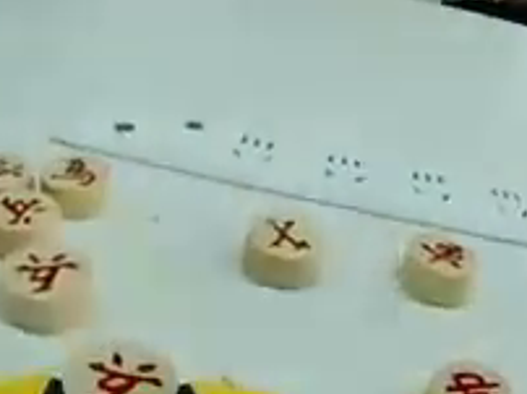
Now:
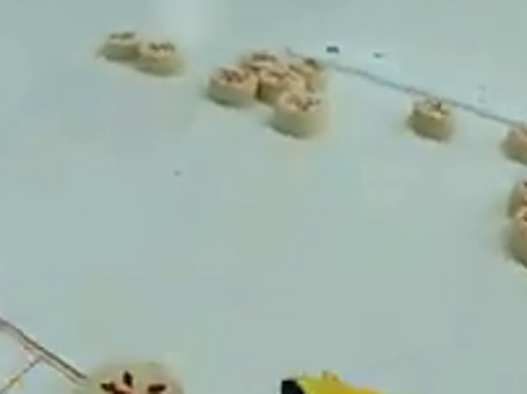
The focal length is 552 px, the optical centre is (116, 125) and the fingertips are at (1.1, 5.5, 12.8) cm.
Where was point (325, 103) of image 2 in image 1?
[101, 239]
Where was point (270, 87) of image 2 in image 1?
out of view
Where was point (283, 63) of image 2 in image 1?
[32, 177]
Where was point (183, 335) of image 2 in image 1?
out of view
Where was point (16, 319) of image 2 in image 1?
out of view
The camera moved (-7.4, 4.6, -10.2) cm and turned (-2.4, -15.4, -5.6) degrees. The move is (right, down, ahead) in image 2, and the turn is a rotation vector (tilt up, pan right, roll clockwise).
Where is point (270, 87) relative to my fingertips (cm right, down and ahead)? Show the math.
In image 1: out of view, so can't triangulate
Estimated depth ≈ 28.2 cm
Right of the camera ≈ 8.1 cm
Down from the camera ≈ -2.0 cm
From the fingertips = (right, down, depth) − fingertips = (8.1, -2.0, 28.2) − (1.1, 5.5, 12.8) = (7.0, -7.5, 15.4) cm
Is that point where the fingertips would close? no
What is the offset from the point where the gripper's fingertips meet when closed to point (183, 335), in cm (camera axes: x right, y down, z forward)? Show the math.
In image 1: out of view, so can't triangulate
Estimated depth ≈ 15.0 cm
Right of the camera ≈ 2.0 cm
Down from the camera ≈ 6.0 cm
From the fingertips = (right, down, depth) − fingertips = (2.0, 6.0, 15.0) − (1.1, 5.5, 12.8) = (0.9, 0.5, 2.2) cm
Is that point where the fingertips would close? no
